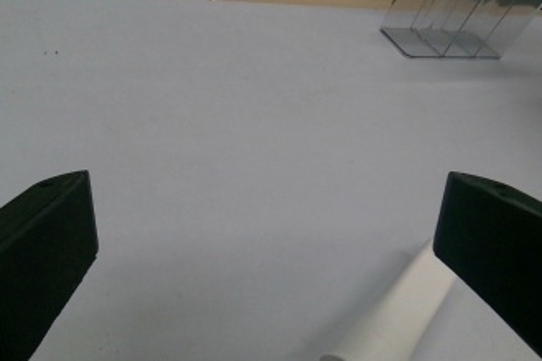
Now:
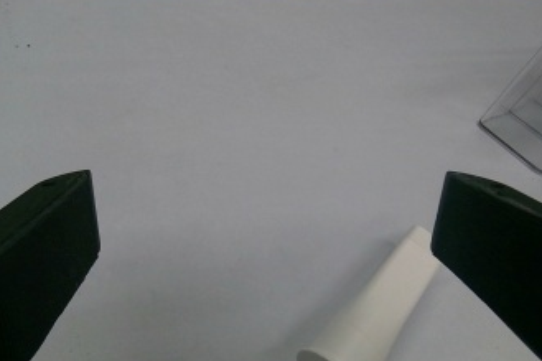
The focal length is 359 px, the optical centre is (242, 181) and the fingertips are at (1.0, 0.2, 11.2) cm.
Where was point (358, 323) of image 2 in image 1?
[379, 330]
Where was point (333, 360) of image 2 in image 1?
out of view
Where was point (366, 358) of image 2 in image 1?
out of view
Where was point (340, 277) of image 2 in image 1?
[358, 286]
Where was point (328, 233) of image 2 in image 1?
[346, 243]
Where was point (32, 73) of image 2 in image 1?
[59, 79]
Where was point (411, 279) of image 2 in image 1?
[428, 290]
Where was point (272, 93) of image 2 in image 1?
[291, 105]
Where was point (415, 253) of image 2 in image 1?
[431, 263]
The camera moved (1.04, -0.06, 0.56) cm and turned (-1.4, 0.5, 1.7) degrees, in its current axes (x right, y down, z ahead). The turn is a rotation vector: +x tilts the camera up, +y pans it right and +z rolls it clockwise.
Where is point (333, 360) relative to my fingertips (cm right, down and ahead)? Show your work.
Match in image 1: out of view, so can't triangulate
Depth ≈ 12.5 cm
Right of the camera = (x − centre x) × depth ÷ focal length = (333 − 242) × 12.5 ÷ 359 = 3.2 cm
Down from the camera = (y − centre y) × depth ÷ focal length = (360 − 181) × 12.5 ÷ 359 = 6.2 cm
From the fingertips = (right, down, depth) − fingertips = (3.2, 6.2, 12.5) − (1.0, 0.2, 11.2) = (2.2, 6.0, 1.3) cm
Between the fingers? no
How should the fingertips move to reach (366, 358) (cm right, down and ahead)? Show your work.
Match in image 1: out of view, so can't triangulate
Depth ≈ 12.9 cm
Right of the camera = (x − centre x) × depth ÷ focal length = (366 − 242) × 12.9 ÷ 359 = 4.5 cm
Down from the camera = (y − centre y) × depth ÷ focal length = (358 − 181) × 12.9 ÷ 359 = 6.4 cm
From the fingertips = (right, down, depth) − fingertips = (4.5, 6.4, 12.9) − (1.0, 0.2, 11.2) = (3.5, 6.2, 1.7) cm
Between the fingers? no
